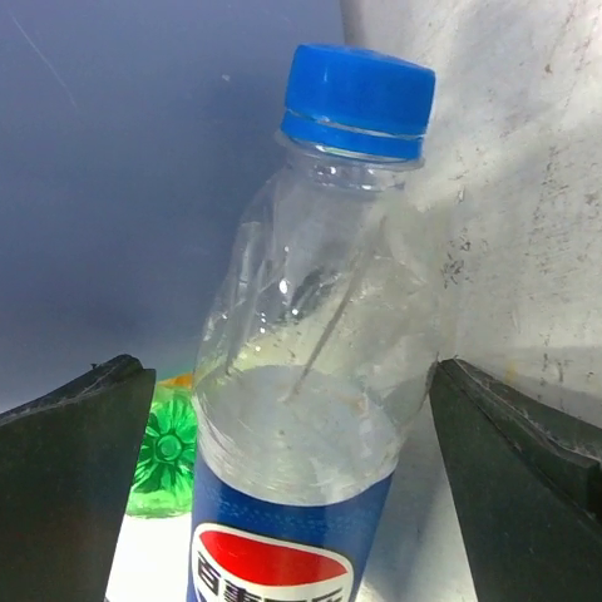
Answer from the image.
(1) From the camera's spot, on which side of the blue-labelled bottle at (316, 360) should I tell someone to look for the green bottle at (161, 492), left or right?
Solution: left
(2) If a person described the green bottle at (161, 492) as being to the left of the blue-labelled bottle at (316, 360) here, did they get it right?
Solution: yes
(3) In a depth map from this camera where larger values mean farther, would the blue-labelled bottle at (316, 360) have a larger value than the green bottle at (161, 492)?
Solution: no
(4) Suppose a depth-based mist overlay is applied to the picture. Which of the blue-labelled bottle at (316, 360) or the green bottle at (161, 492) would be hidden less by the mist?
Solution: the blue-labelled bottle
